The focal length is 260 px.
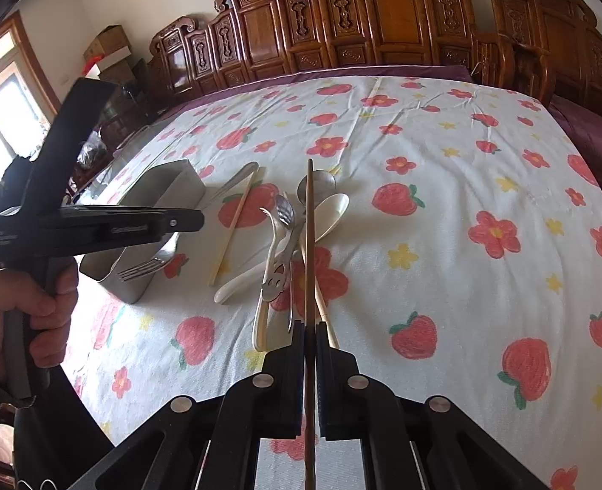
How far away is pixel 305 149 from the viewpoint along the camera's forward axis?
358 mm

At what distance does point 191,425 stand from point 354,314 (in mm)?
152

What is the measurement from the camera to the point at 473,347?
14.6 centimetres

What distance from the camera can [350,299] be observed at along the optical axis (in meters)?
0.20

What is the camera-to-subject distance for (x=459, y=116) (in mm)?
334

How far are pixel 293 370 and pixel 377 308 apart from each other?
12.0 cm

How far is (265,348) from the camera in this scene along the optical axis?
0.19 m

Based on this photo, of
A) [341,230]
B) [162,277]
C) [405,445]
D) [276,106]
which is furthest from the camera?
[276,106]

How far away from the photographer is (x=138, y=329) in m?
0.24

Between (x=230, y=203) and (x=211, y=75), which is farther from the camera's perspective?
(x=211, y=75)

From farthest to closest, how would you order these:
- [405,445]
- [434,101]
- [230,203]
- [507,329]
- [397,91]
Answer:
[397,91]
[434,101]
[230,203]
[507,329]
[405,445]

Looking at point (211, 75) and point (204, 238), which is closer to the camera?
point (204, 238)

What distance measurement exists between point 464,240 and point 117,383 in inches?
14.88

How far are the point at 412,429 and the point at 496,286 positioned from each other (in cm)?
16.6

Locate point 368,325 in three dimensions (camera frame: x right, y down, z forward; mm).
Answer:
(50, 59, 182)

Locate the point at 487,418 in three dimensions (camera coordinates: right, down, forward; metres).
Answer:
(0.123, 0.112, 0.111)

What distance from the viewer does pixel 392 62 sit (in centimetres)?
92.8

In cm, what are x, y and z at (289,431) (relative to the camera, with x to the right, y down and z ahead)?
(-0.4, 5.4, 6.2)

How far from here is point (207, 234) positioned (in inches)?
11.82

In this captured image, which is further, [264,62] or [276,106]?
[264,62]

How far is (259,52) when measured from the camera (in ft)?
3.75

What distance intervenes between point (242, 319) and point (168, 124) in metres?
0.87

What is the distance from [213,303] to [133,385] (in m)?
0.13
